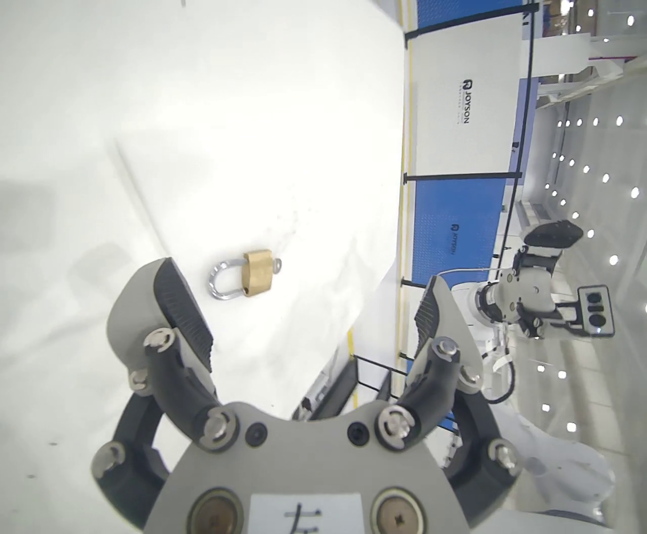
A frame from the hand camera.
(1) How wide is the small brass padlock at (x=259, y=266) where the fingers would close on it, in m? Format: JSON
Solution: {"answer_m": 0.039}
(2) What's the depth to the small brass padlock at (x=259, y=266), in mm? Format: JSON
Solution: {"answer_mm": 248}
